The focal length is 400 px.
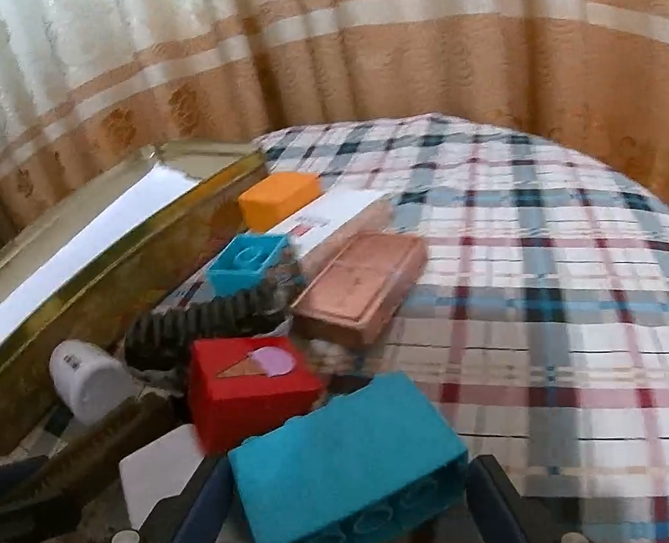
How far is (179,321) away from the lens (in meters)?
0.154

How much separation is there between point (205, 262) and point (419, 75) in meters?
0.332

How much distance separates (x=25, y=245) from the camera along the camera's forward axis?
1.009 feet

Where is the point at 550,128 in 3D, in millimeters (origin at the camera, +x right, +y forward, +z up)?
(253, 412, 186)

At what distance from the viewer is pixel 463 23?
1.140 feet

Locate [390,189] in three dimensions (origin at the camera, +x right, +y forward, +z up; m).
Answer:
(0.041, 0.298, 0.063)

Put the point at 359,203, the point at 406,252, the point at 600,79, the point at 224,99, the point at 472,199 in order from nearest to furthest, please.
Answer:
the point at 406,252 < the point at 359,203 < the point at 472,199 < the point at 600,79 < the point at 224,99

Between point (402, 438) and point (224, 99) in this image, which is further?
point (224, 99)

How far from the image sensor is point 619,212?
21.2cm

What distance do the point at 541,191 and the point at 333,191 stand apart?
14.4cm

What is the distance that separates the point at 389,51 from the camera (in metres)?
0.415

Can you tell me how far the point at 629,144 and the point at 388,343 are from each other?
1.659ft

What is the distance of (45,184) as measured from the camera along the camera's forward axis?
2.549ft

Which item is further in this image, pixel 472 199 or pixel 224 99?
pixel 224 99

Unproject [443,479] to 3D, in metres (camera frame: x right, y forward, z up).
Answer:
(0.032, 0.102, -0.060)

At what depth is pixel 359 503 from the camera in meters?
0.087

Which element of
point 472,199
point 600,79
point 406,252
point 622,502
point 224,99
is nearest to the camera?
point 622,502

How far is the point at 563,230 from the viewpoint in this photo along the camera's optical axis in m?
0.212

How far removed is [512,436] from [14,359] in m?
0.248

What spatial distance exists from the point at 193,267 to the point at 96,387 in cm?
11.9

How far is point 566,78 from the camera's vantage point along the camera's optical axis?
1.189 ft

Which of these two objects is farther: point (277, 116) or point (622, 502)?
point (277, 116)

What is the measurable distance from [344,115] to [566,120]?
10.74 inches
